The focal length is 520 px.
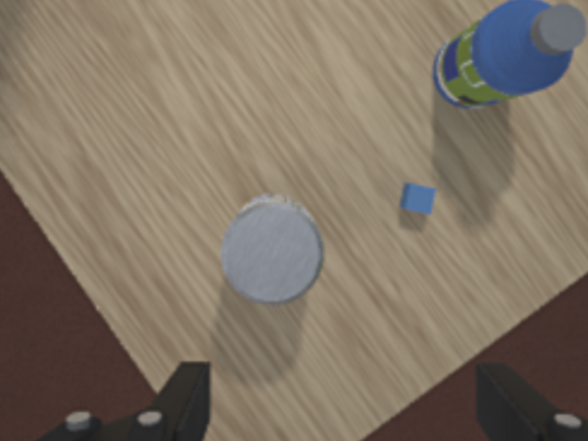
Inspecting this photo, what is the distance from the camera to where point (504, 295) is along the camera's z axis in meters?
0.50

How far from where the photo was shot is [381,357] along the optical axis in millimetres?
502

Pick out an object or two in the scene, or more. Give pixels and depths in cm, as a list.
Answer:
- can (273,249): 37.6 cm
- cube (418,198): 46.3 cm
- bottle (509,54): 34.6 cm

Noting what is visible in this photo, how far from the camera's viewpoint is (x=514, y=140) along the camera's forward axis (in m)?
0.48

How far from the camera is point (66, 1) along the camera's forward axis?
0.45 m

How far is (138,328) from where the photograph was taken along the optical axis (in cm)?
49.1

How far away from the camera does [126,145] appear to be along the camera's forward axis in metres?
0.47

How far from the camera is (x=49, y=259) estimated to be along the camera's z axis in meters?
1.35
